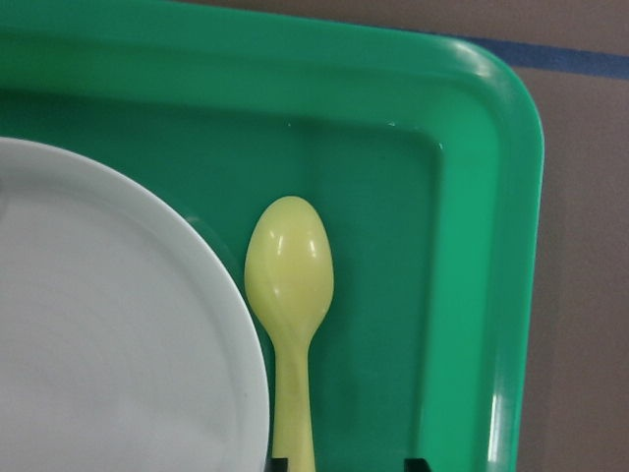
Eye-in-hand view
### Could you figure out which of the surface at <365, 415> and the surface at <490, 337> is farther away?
the surface at <365, 415>

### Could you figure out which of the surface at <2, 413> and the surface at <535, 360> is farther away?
the surface at <535, 360>

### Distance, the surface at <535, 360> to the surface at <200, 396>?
~13.8 centimetres

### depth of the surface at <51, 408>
~16.9 centimetres

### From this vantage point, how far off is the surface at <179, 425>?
~17.3 centimetres

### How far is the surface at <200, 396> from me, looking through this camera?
~17.3 centimetres

